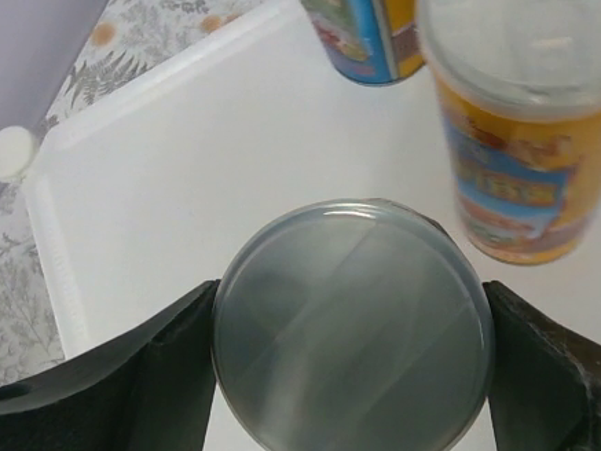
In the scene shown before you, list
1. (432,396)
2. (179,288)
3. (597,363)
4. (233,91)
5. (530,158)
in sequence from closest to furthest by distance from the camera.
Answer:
(597,363), (432,396), (530,158), (179,288), (233,91)

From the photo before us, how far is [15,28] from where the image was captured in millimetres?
776

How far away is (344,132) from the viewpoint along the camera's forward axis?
29.5 centimetres

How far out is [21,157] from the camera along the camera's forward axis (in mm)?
340

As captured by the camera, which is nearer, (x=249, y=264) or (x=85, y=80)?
(x=249, y=264)

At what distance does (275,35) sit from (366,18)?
10.3 cm

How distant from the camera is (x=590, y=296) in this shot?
22.6cm

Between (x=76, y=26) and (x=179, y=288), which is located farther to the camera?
(x=76, y=26)

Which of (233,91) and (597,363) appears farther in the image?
(233,91)

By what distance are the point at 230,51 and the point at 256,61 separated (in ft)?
0.060

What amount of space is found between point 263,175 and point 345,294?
187 millimetres

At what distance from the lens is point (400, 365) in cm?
11.7

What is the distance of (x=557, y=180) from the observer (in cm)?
15.7

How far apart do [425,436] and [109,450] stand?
69 millimetres

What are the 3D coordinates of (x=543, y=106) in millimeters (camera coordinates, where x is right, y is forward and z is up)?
(59, 124, 29)

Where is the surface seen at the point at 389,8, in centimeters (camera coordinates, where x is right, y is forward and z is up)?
(3.9, 23.0, 9.5)

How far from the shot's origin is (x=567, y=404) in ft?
0.234

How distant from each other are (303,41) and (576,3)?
0.212 meters

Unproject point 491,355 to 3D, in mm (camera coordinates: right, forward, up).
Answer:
(40, 111, -27)

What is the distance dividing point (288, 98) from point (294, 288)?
207mm

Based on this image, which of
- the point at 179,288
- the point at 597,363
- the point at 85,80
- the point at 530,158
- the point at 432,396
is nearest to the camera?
the point at 597,363

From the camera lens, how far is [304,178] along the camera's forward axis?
0.292m

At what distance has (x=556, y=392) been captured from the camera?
0.076m
